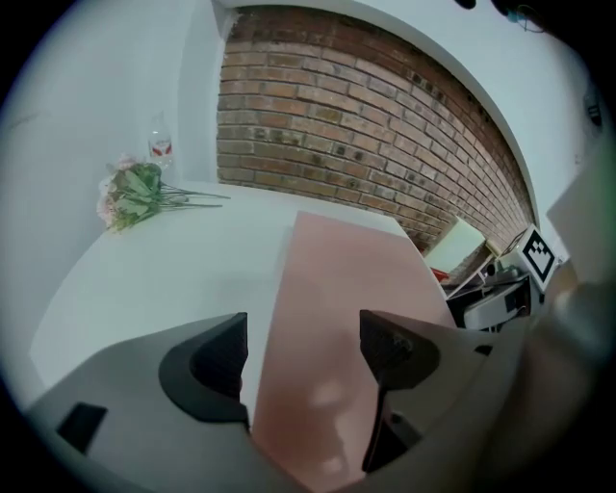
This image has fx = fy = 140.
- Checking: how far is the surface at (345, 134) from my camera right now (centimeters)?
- 46.9 centimeters from the camera.
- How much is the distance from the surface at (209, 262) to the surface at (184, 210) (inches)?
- Around 7.1 inches.
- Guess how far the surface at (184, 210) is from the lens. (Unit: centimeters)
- It's about 26.6 centimeters away.
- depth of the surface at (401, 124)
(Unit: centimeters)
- Depth: 42.5 centimeters.
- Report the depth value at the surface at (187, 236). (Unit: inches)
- The depth is 8.6 inches.
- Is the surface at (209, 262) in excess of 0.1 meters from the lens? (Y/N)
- Y
